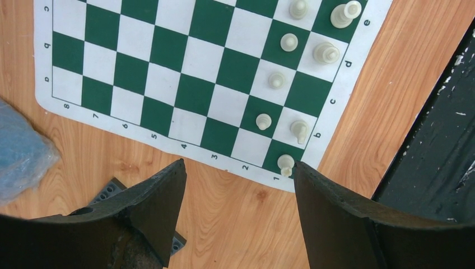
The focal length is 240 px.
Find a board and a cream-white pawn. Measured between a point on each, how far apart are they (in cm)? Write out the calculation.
Board: at (154, 67), depth ≈ 25.4 cm
Cream-white pawn: at (285, 162), depth ≈ 26.2 cm
Offset across the image ≈ 17.2 cm
Depth offset = 26.2 - 25.4 = 0.8 cm
Straight-line distance = √(offset across the image² + depth offset²) = √(17.2² + 0.8²) = 17.2 cm
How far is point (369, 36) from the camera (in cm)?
21.7
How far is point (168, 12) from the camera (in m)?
0.23
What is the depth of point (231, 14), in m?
0.23
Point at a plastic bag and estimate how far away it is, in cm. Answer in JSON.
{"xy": [28, 152], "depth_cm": 27.5}
